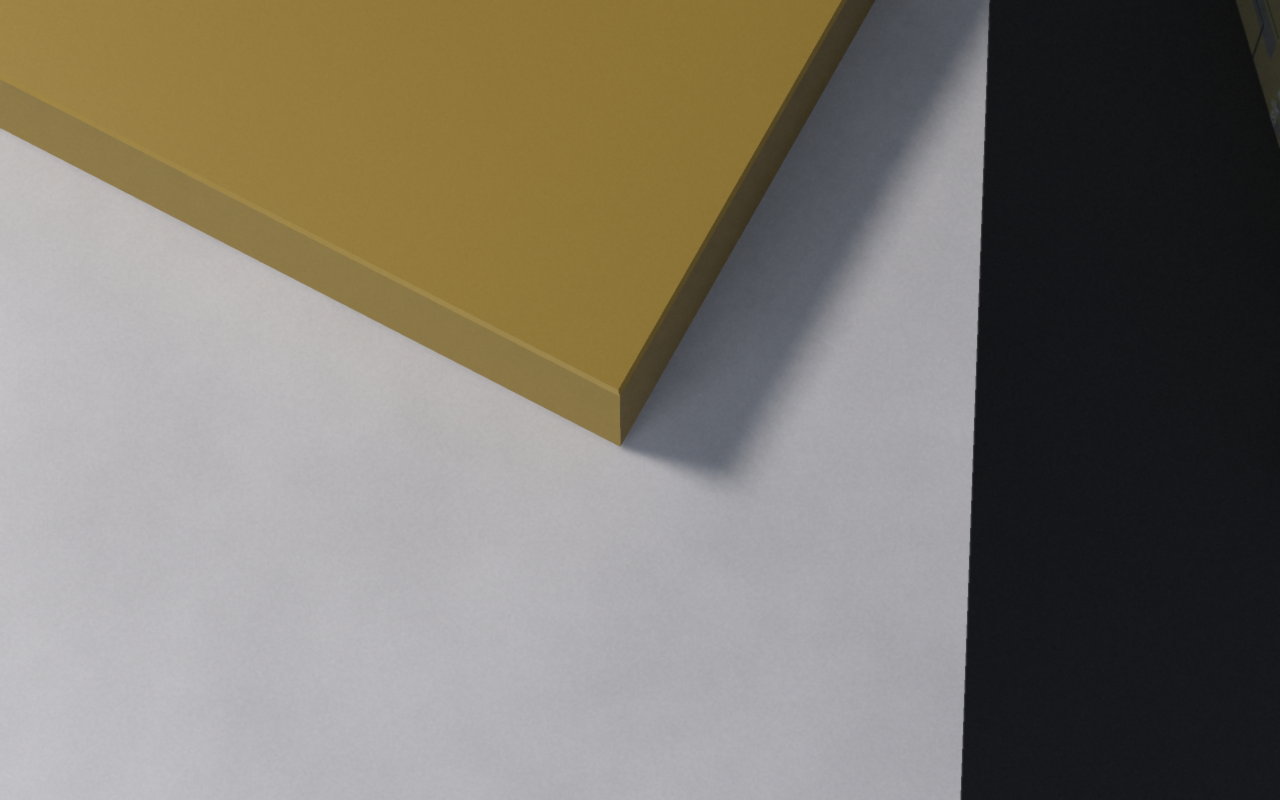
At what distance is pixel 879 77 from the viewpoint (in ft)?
2.956

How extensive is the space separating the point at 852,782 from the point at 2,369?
19.0cm

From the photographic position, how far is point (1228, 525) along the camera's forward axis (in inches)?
50.49

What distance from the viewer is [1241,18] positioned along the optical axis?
1.334m

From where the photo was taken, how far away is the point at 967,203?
2.927 feet

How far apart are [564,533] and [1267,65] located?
50.4 cm

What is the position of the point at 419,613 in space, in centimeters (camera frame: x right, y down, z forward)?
(-4.4, 4.2, 86.4)

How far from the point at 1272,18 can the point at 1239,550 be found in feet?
0.519

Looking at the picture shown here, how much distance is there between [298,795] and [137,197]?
0.426 ft

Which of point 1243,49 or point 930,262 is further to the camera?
point 1243,49

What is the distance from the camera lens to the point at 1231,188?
131.7cm

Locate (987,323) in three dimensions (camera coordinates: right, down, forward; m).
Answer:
(0.104, -0.023, 1.303)

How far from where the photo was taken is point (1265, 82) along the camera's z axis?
132.0cm

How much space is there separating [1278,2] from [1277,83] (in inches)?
1.26

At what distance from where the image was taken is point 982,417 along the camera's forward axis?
4.243ft

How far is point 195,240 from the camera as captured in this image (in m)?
0.889

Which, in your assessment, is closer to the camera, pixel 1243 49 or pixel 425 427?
pixel 425 427

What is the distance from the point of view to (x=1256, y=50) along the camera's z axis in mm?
1323

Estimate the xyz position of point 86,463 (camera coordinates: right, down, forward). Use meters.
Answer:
(-0.111, 0.013, 0.874)

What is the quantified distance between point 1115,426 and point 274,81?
48.3cm
